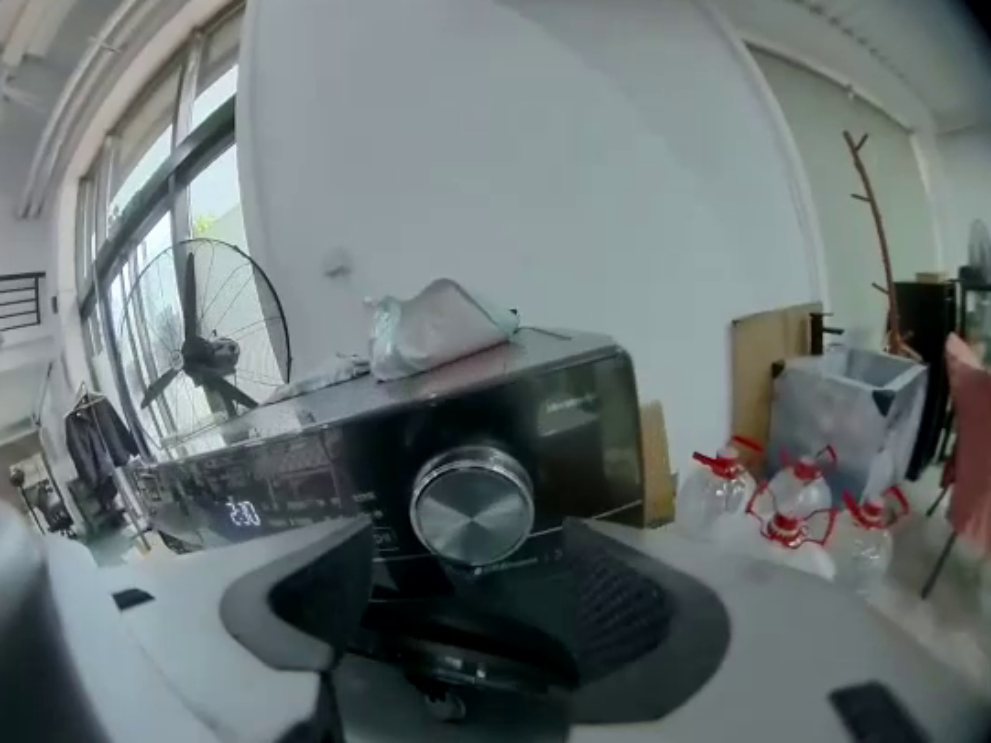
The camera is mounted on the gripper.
- Is the round silver dial small enough across to fit a 10 cm opening?
- Yes.
- Can you tell me whether the crumpled plastic bag or the round silver dial is closer to the camera?
- The round silver dial.
- Give an estimate of the distance between the crumpled plastic bag @ (436,326) and the washing machine @ (579,410).
- Approximately 17.6 cm.
- the washing machine vs the standing fan, which is further away
- The standing fan.
